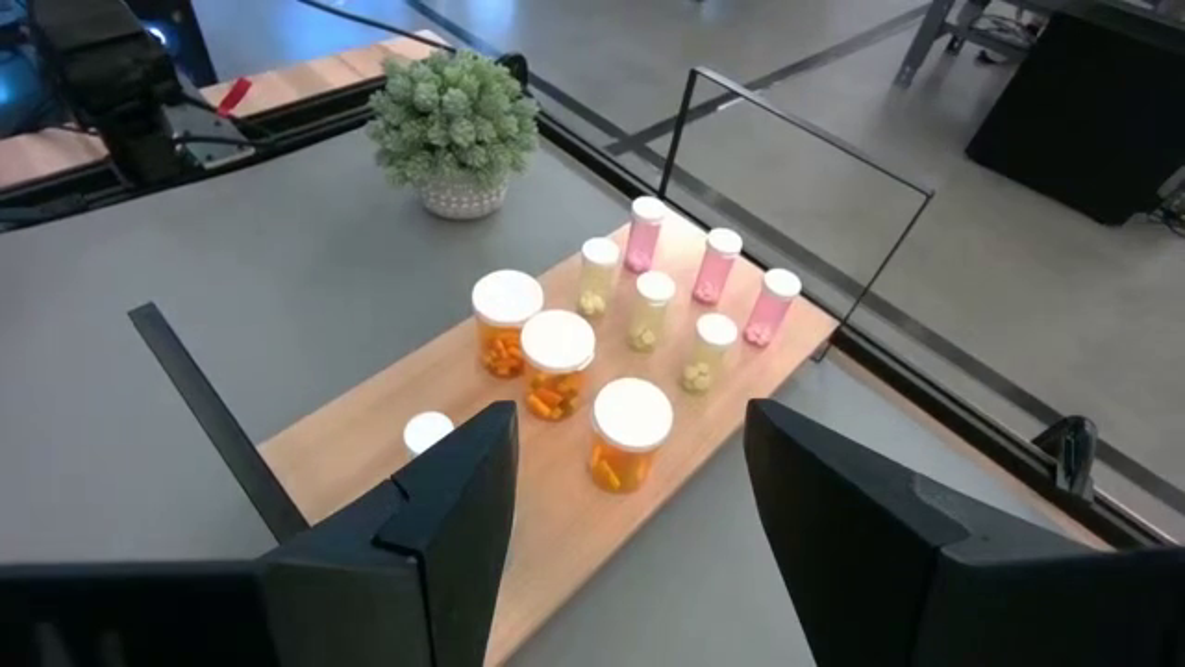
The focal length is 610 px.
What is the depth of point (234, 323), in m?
0.480
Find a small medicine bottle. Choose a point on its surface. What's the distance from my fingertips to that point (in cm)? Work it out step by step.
Where the fingertips would meet: pixel (648, 437), depth ≈ 10.9 cm
Small medicine bottle: pixel (632, 406), depth ≈ 34.0 cm
Forward = object depth - fingertip depth = 34.0 - 10.9 = 23.1 cm
Right of the fingertips ≈ 1.3 cm
Down from the fingertips ≈ 2.2 cm
Distance = sqrt(forward^2 + right^2 + down^2) = sqrt(23.1^2 + 1.3^2 + 2.2^2) = 23.2 cm
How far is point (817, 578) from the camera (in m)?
0.082
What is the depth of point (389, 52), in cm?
78.5
